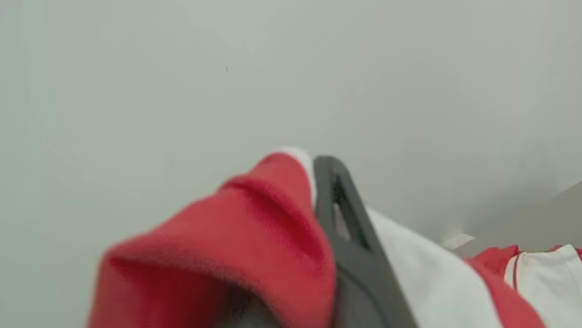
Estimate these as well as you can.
Say the depth of pixel (x=395, y=15). In metres, please. Return JSON.
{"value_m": 0.843}
Could you check which is nearer to the camera, pixel (x=512, y=196) or pixel (x=387, y=18)? Return JSON.
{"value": "pixel (x=387, y=18)"}
Give me the range from the camera to pixel (x=556, y=218). In metres, please. Return JSON.
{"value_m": 0.832}
When you look at this photo, can you tell me which of the two, pixel (x=370, y=100) or pixel (x=177, y=26), is positioned farther away from the camera that took it? Return JSON.
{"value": "pixel (x=370, y=100)"}
How far are pixel (x=395, y=15) and pixel (x=370, y=100) from each other? In metres, please. Return JSON.
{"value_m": 0.147}
In this picture, how far from the camera is pixel (x=137, y=41)? In metres, please. Return JSON.
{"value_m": 0.580}
Kindly provide the distance between pixel (x=387, y=18) and pixel (x=137, y=41). In metres, please. Return JSON.
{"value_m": 0.425}
